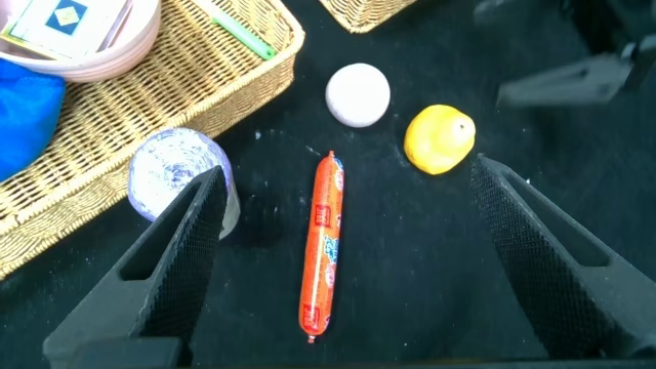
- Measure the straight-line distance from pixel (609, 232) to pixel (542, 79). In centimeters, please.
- ~29.2 cm
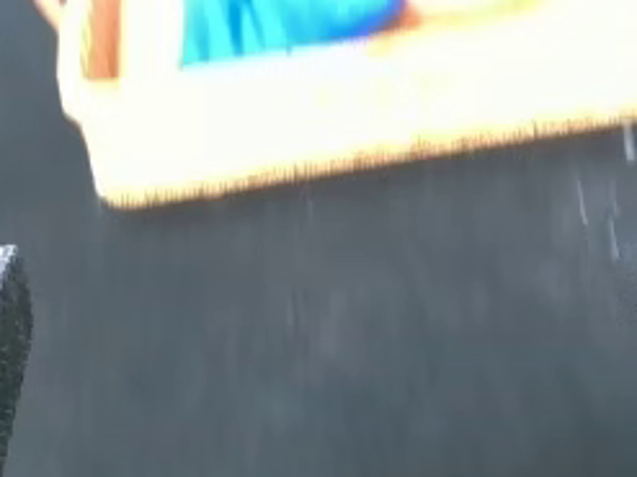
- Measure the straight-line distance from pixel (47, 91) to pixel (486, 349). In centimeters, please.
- ~37.0 cm
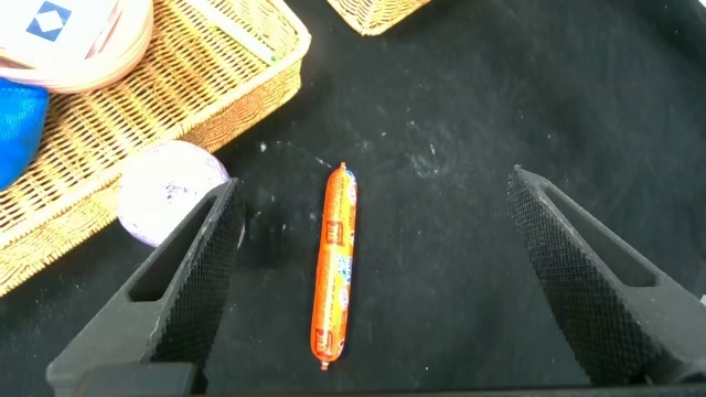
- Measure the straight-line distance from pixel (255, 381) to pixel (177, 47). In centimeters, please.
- ~31.3 cm
